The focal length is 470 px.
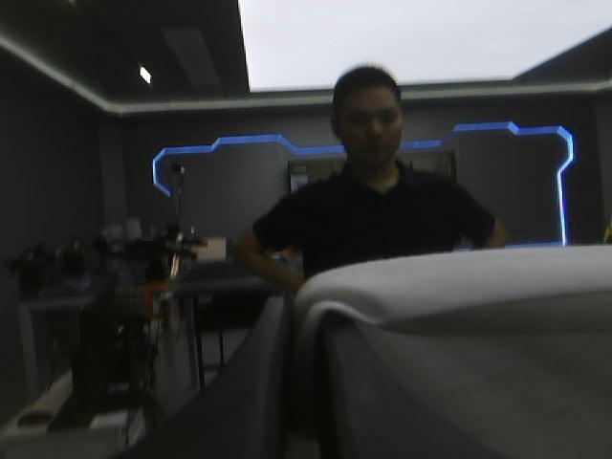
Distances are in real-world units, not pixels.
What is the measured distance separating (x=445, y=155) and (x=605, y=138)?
1636 mm

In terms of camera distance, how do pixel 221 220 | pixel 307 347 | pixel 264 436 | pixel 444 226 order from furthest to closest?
pixel 221 220 → pixel 444 226 → pixel 307 347 → pixel 264 436

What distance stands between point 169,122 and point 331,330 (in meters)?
5.219

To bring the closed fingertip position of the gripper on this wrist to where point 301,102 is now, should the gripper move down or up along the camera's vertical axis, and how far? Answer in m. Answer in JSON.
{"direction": "up", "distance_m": 1.152}

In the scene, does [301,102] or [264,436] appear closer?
[264,436]

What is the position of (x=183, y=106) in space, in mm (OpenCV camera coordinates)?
(-1240, -1038, 4945)

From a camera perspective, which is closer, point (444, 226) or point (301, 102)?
point (444, 226)

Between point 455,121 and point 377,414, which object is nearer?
point 377,414

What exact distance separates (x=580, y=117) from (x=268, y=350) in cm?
580.5

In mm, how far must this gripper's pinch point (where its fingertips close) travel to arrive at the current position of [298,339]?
15

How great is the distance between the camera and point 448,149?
5111 millimetres

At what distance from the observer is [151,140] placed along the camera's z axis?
197.81 inches

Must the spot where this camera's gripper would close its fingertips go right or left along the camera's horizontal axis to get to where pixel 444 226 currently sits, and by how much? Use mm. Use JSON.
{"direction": "right", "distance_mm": 271}

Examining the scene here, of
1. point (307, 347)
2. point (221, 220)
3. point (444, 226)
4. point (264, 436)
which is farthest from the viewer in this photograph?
point (221, 220)

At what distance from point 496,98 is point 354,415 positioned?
5.562 m

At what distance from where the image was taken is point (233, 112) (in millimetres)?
5079

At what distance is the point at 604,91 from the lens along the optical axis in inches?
196.26

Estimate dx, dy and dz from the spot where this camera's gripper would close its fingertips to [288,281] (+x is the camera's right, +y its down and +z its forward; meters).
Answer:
(-0.030, 0.124, 0.849)

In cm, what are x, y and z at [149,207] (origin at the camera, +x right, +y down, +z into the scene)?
(-160.5, 2.1, 499.5)

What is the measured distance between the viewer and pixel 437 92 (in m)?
5.086

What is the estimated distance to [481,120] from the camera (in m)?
5.090

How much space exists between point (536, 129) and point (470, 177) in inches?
33.56

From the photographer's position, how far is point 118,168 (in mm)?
4824

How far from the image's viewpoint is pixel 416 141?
16.851 feet

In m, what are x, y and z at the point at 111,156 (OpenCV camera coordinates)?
(-1.925, -0.502, 4.803)

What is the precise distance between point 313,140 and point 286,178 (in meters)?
0.511

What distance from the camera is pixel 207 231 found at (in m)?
4.930
